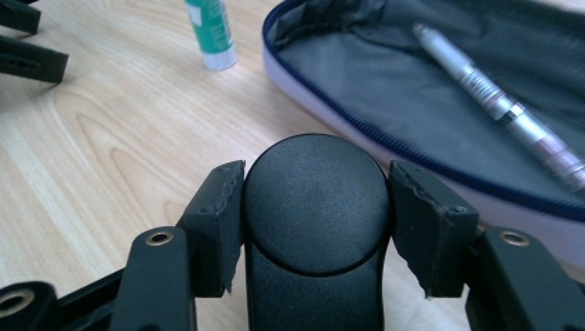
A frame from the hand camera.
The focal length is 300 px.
<question>Out of the silver pen @ x=504, y=109 and the spot at x=195, y=131, which is closer in? Tell me briefly.</question>
<answer>The silver pen @ x=504, y=109, I think.</answer>
<question>Find the distance between the spot at x=344, y=28 and the camera. In cm, please. Tell me briefly.</question>
<answer>That's 22.8cm.</answer>
<question>distance camera the spot at x=297, y=317
In cm, please. Tell me briefly.</question>
<answer>It's roughly 7.6cm from the lens.</answer>
<question>which is deeper the spot at x=304, y=101 or the spot at x=271, y=306
Tell me briefly.</question>
<answer>The spot at x=304, y=101 is deeper.</answer>
<question>Tell me how far it is between the silver pen @ x=504, y=109 and the spot at x=195, y=131. In cm, please. Tell me briefly.</question>
<answer>About 17.9cm apart.</answer>
